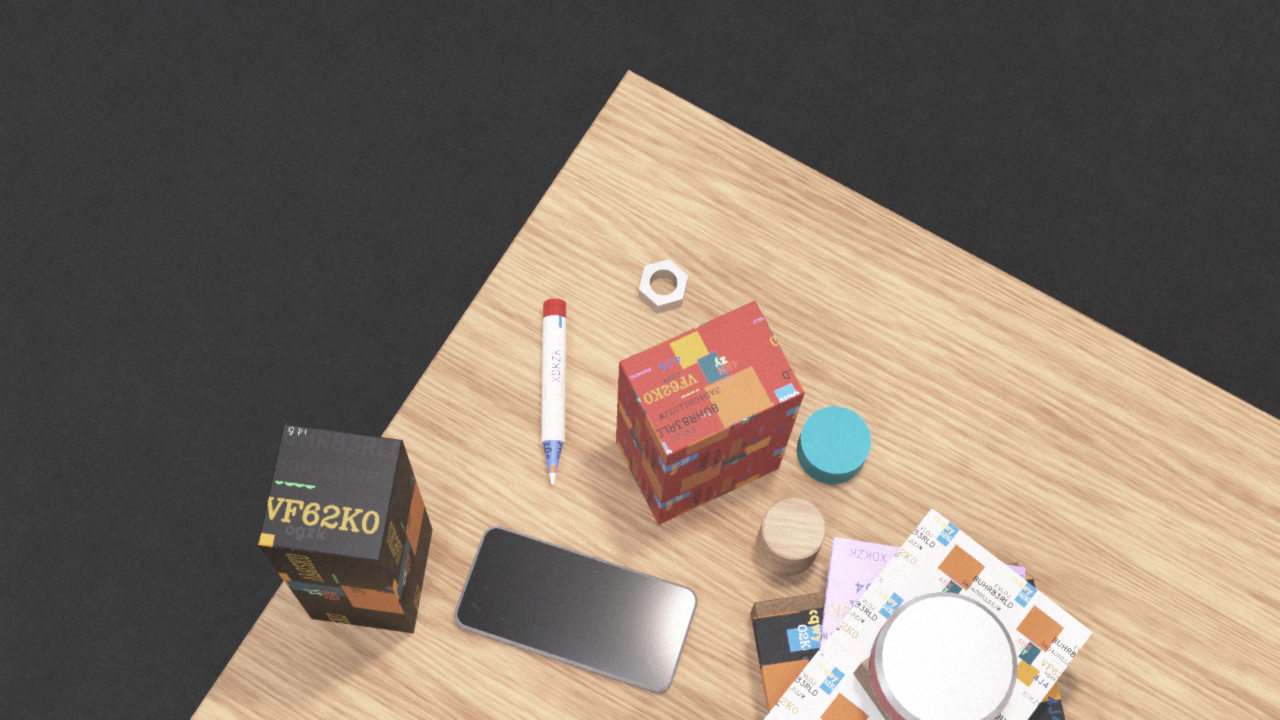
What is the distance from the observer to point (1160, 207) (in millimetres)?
2211

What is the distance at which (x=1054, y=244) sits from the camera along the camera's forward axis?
2191 mm

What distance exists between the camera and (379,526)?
103.9cm

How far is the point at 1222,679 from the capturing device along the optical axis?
48.58 inches

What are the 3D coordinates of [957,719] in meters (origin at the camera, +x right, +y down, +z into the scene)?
(0.186, 0.211, 1.063)

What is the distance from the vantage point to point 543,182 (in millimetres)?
2202

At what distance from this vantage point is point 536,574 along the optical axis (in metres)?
1.239

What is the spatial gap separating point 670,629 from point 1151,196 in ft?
4.001

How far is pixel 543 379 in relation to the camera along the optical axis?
1282 mm

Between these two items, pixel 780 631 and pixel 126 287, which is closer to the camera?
pixel 780 631

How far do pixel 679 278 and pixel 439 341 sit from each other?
0.866 meters

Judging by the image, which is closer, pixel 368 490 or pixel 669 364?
pixel 368 490

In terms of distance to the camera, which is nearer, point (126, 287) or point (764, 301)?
point (764, 301)

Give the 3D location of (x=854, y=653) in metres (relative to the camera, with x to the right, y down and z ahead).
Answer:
(0.136, 0.186, 1.150)

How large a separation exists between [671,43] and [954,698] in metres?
1.351

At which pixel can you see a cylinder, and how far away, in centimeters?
(833, 445), 125.5 centimeters

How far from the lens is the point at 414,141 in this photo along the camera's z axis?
2.217m

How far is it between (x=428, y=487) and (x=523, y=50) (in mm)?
1104
